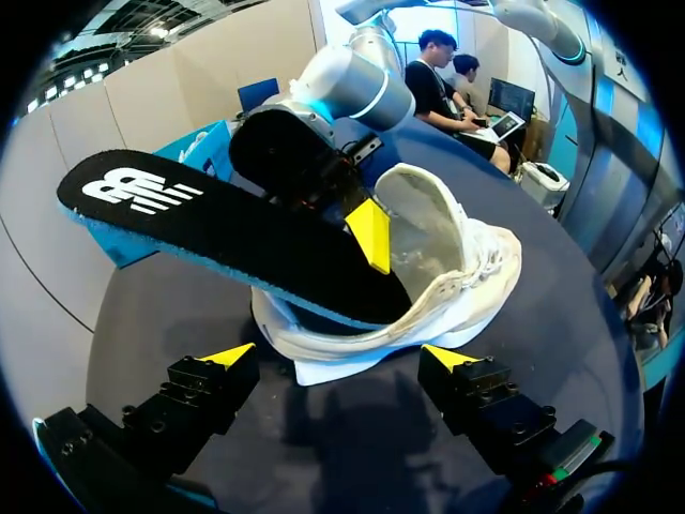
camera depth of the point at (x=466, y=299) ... 17 centimeters
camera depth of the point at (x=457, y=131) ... 101 centimeters
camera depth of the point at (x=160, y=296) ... 28 centimeters
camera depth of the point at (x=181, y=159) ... 40 centimeters
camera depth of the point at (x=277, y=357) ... 21 centimeters
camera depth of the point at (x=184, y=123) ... 173 centimeters
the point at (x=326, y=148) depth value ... 17 centimeters
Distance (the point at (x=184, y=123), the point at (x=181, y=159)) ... 231 centimeters
